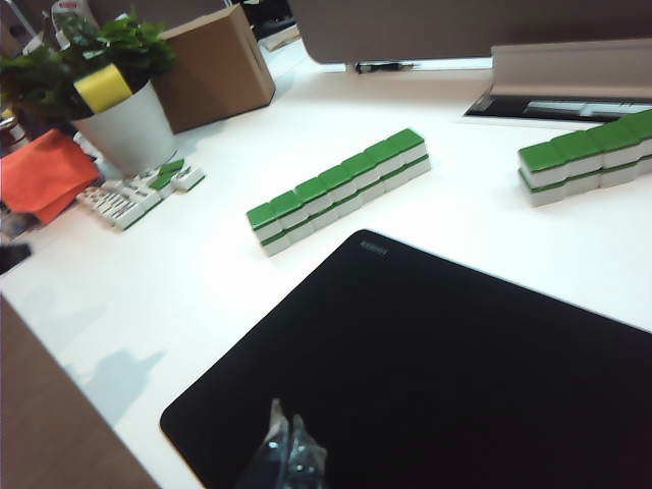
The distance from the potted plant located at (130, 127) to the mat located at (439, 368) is 66.7 cm.
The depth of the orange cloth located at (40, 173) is 81.6 cm.
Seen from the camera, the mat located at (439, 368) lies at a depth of 36.4 cm.
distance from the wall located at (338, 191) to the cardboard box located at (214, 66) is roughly 49.5 cm
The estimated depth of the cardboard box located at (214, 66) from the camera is 88.4 cm.
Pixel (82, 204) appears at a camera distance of 86.5 cm.
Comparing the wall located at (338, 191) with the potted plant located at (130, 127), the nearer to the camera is the wall.
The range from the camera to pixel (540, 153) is 45.8 cm.
